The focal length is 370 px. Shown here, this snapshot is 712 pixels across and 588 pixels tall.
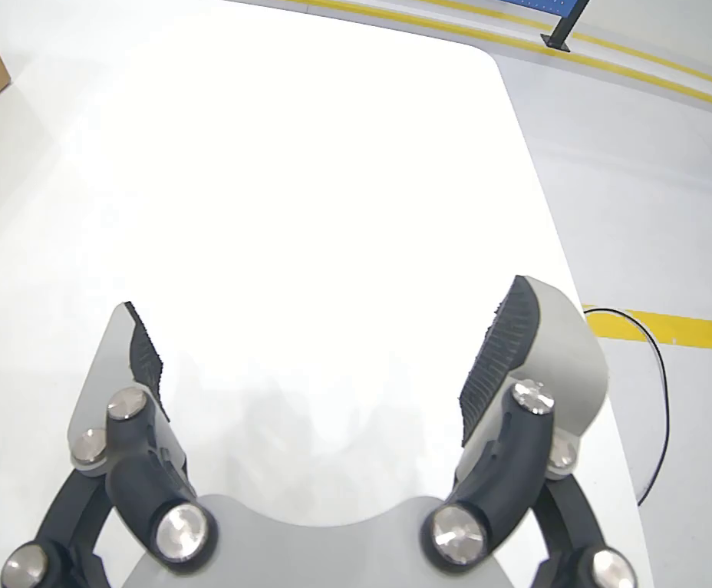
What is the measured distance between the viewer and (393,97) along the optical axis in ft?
1.088

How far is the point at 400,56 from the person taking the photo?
0.370m

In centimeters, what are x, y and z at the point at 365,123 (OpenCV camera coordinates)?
(0.7, -14.1, 30.5)

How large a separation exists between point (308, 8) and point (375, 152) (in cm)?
178.5

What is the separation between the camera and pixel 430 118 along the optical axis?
32.6cm

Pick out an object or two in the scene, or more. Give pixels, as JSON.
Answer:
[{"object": "cable", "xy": [664, 377]}]

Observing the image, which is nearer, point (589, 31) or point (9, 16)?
point (9, 16)

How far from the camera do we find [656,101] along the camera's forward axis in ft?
5.982

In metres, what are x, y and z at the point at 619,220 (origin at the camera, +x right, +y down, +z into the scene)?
(0.890, -0.239, 1.264)

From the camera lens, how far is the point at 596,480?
0.202 metres

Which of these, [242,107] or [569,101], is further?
[569,101]

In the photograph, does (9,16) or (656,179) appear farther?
(656,179)

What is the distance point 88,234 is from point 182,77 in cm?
17.1

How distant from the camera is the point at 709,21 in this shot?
181.8 centimetres

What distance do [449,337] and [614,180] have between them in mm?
1547

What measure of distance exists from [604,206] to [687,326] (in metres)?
0.456

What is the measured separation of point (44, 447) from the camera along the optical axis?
162mm

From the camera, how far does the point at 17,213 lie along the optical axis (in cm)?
20.8
